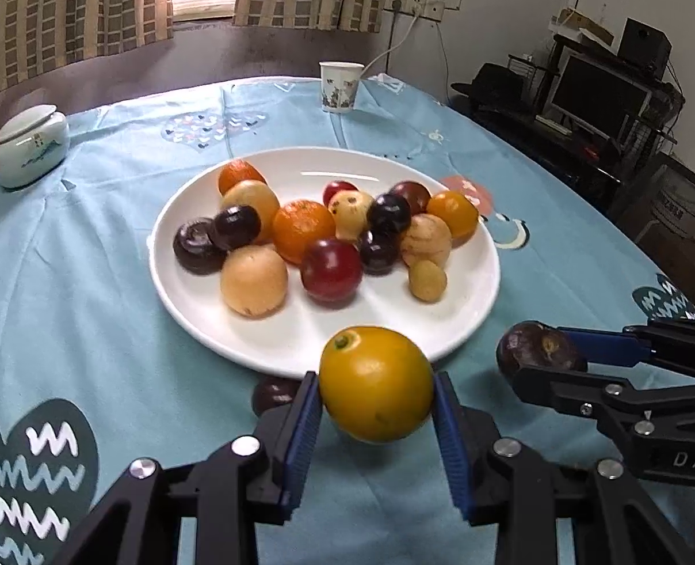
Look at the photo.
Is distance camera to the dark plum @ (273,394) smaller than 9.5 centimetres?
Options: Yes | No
No
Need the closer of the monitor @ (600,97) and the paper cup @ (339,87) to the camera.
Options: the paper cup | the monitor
the paper cup
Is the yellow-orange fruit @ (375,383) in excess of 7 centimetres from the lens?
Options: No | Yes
Yes
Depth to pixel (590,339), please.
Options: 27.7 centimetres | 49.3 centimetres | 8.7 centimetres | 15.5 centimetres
15.5 centimetres
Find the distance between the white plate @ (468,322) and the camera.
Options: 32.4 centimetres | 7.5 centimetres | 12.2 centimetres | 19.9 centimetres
19.9 centimetres
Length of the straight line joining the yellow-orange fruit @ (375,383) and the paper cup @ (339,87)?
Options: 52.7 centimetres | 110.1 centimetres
52.7 centimetres
